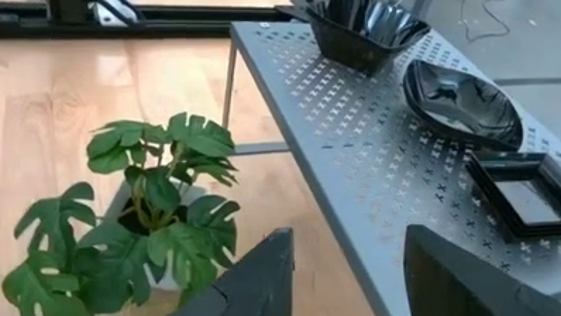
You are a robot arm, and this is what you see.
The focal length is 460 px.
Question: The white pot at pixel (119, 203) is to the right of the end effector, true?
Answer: No

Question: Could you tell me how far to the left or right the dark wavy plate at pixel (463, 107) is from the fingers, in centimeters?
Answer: Right by 11.0 centimeters

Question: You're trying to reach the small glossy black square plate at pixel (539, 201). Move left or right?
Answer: Right

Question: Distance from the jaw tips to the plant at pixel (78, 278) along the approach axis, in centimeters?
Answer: 14.3 centimeters

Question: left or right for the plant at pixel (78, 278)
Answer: Left

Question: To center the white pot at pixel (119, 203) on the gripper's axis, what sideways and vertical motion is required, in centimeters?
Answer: Left by 14.8 centimeters / down by 9.1 centimeters

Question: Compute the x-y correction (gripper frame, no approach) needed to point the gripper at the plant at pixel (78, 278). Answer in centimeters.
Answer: Left by 14.9 centimeters / down by 10.8 centimeters

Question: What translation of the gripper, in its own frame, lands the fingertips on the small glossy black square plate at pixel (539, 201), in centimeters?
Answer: Right by 14.0 centimeters / down by 6.5 centimeters / forward by 16.5 centimeters

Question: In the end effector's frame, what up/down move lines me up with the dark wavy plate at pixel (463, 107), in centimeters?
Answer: Down by 2.3 centimeters

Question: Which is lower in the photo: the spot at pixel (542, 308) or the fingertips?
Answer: The spot at pixel (542, 308)

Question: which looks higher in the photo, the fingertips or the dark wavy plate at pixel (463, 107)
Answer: The dark wavy plate at pixel (463, 107)

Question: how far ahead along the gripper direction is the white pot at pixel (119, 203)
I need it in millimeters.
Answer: 215 millimeters

